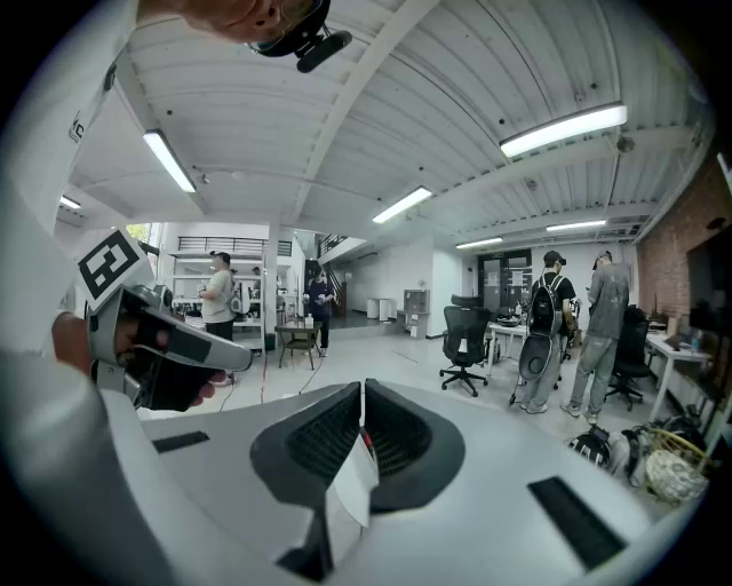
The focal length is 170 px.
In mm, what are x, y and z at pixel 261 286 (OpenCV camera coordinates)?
(-1711, -175, 2589)

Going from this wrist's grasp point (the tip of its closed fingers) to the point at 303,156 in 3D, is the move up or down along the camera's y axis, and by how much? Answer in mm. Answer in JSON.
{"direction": "up", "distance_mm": 1748}

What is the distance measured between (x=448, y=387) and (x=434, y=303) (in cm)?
239.3

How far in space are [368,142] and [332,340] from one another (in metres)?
3.597

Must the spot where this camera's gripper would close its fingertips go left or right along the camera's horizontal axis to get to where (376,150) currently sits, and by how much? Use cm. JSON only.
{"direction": "right", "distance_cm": 13.3}

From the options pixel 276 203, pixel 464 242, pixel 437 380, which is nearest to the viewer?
pixel 437 380

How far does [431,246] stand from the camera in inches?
153.61

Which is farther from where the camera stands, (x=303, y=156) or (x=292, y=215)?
(x=292, y=215)

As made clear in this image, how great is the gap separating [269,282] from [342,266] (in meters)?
3.199

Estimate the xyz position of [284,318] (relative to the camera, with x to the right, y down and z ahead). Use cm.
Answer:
(-200.4, 52.7, 401.4)

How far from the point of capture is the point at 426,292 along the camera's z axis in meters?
4.023

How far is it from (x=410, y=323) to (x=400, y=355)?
1447 mm

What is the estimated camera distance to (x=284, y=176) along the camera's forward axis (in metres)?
1.924

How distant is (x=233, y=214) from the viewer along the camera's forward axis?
104.66 inches

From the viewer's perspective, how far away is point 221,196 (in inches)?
85.24

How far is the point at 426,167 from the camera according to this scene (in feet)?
6.013

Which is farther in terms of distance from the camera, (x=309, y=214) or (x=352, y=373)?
(x=309, y=214)

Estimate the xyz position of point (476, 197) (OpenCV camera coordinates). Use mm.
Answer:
(1806, -1633, 2317)

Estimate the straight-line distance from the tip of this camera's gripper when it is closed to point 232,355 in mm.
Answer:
107

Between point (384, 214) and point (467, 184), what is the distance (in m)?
1.270

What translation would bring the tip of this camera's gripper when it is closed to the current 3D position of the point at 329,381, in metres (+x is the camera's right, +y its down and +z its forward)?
(-0.447, 1.018, 1.943)

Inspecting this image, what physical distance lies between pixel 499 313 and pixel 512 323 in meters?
0.268

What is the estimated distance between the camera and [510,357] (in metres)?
2.455

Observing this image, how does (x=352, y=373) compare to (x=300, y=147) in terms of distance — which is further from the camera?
(x=352, y=373)

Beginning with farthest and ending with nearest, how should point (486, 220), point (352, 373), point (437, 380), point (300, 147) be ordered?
point (486, 220), point (352, 373), point (437, 380), point (300, 147)

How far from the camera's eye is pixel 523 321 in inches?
75.65

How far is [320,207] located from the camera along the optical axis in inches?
117.09
